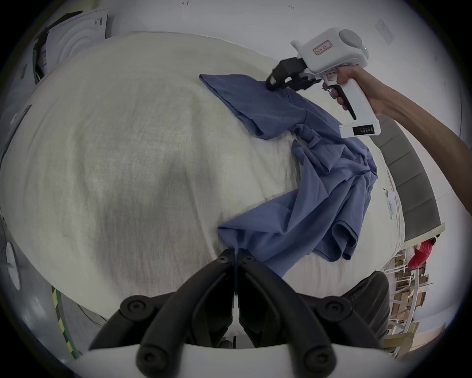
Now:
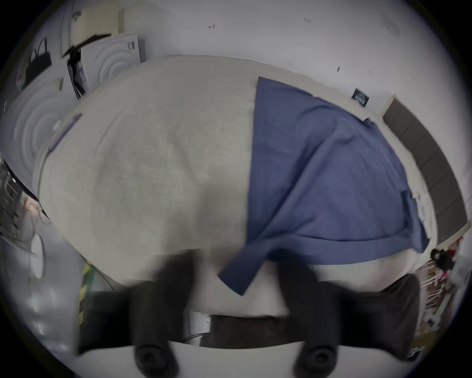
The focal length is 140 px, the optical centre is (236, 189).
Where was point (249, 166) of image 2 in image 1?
moved
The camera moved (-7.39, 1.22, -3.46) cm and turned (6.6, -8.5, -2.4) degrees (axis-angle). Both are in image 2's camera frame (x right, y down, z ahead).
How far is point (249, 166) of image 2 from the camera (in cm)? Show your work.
In image 1: it moved, so can't triangulate
Depth ≈ 15.7 cm
